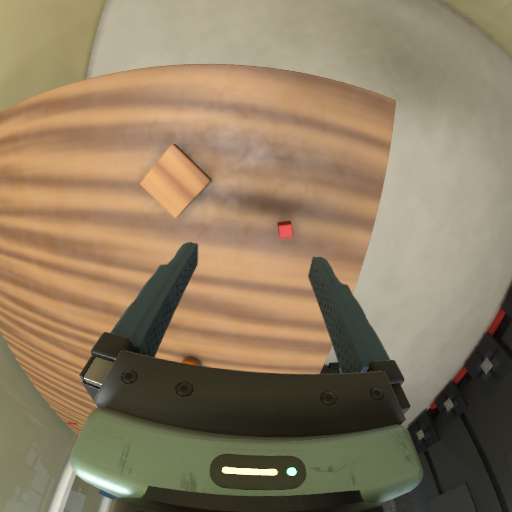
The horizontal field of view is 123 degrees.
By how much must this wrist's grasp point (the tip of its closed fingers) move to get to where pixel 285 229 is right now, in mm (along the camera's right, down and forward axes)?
(40, -39, 146)

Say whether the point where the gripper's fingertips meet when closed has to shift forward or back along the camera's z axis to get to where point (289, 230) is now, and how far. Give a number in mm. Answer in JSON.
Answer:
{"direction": "forward", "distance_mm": 147}

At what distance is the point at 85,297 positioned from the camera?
392 mm

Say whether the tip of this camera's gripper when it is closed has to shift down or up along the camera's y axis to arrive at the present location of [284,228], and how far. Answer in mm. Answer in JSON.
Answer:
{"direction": "up", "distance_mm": 40}

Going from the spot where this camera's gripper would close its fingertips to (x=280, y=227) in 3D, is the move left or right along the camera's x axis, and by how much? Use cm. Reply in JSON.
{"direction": "right", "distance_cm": 3.4}

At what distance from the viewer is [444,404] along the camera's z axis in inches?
66.53

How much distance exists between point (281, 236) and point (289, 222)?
0.02m

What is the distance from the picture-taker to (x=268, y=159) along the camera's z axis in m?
0.29

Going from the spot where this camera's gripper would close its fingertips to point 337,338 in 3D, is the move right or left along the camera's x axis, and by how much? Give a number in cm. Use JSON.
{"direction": "right", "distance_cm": 4.0}

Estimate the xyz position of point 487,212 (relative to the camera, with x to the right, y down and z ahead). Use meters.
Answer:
(1.560, -0.293, 1.038)

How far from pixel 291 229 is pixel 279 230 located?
0.02m

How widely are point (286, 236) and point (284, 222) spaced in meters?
0.02

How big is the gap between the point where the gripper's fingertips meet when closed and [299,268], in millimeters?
203

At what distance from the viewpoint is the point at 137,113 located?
0.865 feet

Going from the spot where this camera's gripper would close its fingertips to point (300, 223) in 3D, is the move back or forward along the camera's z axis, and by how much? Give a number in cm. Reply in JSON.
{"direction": "forward", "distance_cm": 16.2}

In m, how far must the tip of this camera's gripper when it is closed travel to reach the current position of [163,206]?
0.20

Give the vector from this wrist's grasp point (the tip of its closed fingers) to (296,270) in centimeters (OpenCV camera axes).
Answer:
(6.3, 1.9, 19.2)

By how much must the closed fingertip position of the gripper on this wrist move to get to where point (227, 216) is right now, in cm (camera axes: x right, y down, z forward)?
(-3.9, -5.8, 15.9)

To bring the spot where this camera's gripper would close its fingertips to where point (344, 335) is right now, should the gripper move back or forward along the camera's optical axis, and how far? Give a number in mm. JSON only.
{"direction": "back", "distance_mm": 71}

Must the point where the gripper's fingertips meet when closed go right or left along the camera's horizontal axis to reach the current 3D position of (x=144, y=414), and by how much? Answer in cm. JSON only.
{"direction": "left", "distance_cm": 2.4}
